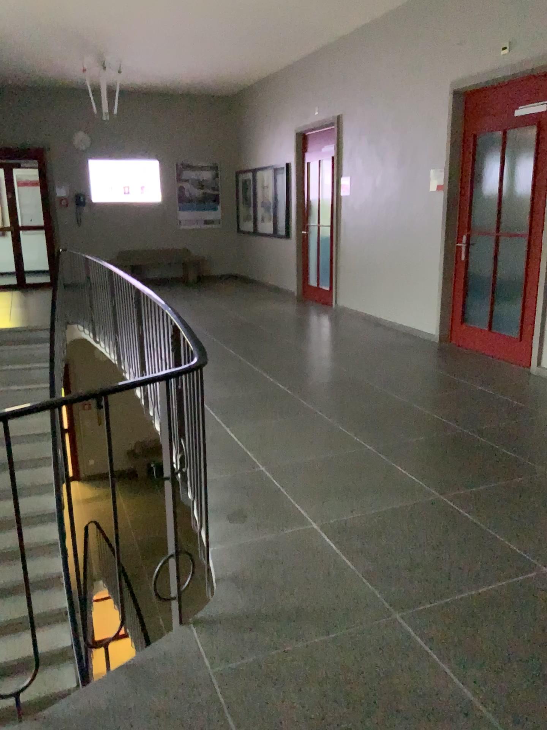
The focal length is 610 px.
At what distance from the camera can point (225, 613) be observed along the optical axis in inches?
85.5

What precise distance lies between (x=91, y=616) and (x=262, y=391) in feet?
9.60

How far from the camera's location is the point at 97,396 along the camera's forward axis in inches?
67.8

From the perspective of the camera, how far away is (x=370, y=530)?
270 centimetres

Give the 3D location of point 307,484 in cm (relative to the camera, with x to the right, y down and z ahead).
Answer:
(18, 67, 316)

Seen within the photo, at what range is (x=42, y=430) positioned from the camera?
5.38ft

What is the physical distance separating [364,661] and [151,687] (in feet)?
2.20

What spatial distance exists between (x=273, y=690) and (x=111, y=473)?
32.1 inches

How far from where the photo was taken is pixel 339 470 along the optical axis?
3.32m

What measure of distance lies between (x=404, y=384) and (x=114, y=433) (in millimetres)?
3283

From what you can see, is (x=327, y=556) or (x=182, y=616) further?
(x=327, y=556)

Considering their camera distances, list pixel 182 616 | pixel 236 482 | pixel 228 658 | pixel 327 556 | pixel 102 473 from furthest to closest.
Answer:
1. pixel 236 482
2. pixel 327 556
3. pixel 182 616
4. pixel 228 658
5. pixel 102 473

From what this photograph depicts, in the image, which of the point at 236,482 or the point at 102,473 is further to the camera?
the point at 236,482

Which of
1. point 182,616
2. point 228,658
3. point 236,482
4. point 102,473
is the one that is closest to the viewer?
point 102,473

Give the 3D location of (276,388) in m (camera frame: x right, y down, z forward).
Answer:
(0.03, 0.24, 4.75)

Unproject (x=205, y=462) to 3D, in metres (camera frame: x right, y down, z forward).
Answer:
(-0.37, 0.57, 3.31)

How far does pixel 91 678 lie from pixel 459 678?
3.67ft

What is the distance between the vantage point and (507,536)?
2.63 metres

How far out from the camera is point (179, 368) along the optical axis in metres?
2.05

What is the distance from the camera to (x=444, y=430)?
151 inches

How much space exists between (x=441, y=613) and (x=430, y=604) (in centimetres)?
6

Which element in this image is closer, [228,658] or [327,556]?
[228,658]

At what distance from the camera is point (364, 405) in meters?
4.32
